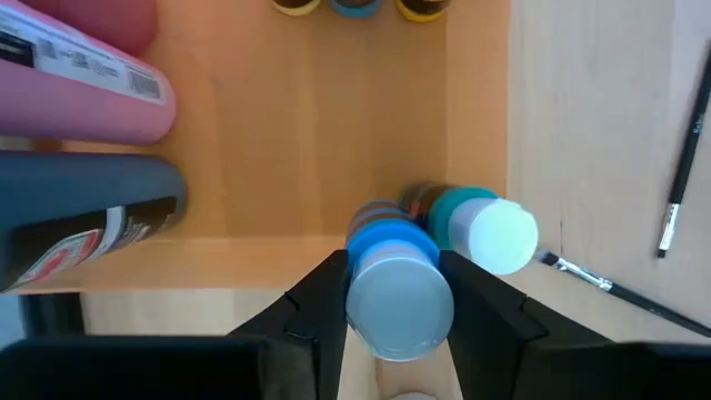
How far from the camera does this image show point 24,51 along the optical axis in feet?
0.370

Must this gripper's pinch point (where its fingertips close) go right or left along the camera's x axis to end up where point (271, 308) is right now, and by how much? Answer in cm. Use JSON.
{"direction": "left", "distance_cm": 2.7}

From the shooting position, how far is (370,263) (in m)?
0.090

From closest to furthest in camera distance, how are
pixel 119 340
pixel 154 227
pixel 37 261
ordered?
pixel 119 340 → pixel 37 261 → pixel 154 227

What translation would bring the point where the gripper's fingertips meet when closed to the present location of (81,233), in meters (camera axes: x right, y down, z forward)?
(-0.113, -0.008, 0.023)

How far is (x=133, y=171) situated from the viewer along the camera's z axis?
174mm

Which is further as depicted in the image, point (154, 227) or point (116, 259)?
point (116, 259)

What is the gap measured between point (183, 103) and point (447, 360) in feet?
0.771

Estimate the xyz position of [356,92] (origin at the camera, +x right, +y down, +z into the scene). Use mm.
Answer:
(-2, -67, 218)

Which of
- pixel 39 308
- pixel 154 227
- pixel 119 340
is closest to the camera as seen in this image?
pixel 119 340

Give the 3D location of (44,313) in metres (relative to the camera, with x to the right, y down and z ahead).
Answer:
(-0.189, 0.066, 0.214)

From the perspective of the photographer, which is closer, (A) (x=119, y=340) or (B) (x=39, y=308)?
(A) (x=119, y=340)

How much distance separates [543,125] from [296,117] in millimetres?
154

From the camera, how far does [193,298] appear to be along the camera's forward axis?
0.231m

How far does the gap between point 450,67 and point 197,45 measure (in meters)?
0.152

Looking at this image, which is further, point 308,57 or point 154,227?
point 308,57

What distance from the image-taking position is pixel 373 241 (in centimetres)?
10.7

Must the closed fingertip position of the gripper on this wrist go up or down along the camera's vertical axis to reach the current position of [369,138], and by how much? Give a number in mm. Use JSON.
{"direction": "up", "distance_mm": 59}

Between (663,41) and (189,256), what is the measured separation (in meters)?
0.323

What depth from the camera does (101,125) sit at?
0.157 meters

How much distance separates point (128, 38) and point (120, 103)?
0.054 meters

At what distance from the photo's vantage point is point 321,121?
0.719ft

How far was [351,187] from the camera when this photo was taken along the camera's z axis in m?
0.225

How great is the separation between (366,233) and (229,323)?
167 mm

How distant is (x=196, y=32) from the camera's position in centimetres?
21.1

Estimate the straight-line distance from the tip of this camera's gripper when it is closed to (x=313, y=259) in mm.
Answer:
127

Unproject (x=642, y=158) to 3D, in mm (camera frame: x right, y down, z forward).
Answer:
(181, -29, 227)
